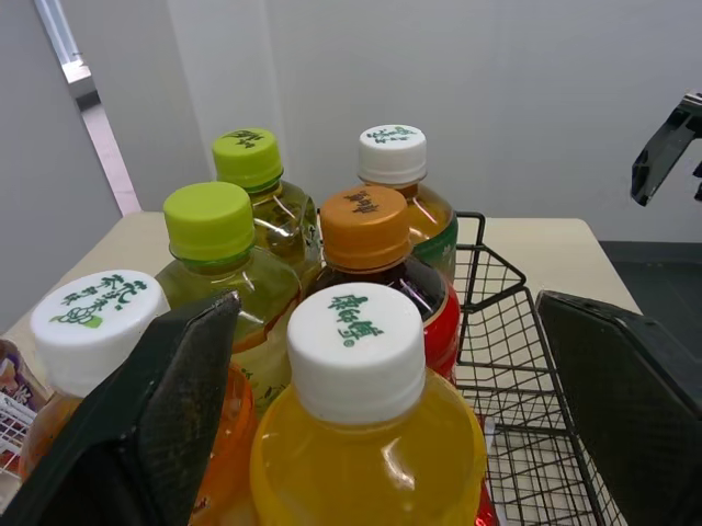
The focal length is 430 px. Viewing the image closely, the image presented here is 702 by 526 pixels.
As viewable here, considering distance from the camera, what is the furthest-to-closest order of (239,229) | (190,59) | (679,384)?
1. (190,59)
2. (239,229)
3. (679,384)

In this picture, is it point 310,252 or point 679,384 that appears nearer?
point 679,384

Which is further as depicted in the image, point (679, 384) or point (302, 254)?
point (302, 254)

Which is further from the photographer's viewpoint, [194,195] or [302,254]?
[302,254]

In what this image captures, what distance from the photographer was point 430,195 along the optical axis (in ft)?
0.748

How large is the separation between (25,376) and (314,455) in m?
0.383

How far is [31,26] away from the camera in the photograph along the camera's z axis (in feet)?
2.399

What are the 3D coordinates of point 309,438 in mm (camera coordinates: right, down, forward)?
(-10, 40, 98)

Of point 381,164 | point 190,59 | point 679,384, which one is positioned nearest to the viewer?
point 679,384

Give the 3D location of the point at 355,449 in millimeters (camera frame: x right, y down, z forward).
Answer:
(1, 41, 93)

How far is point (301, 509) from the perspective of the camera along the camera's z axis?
3.75 inches

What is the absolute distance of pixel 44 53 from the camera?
75.5 cm

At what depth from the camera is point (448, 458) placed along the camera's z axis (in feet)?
0.324

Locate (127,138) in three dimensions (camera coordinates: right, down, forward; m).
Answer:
(-0.470, -0.263, 0.880)

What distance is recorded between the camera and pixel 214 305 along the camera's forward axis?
88 mm

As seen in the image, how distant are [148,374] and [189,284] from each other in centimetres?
10.1

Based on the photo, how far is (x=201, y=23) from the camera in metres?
0.815

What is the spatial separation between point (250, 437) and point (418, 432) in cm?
5.5

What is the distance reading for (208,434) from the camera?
0.080m

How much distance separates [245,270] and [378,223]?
0.057m

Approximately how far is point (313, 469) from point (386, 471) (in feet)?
0.055

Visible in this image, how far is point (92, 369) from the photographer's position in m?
0.099
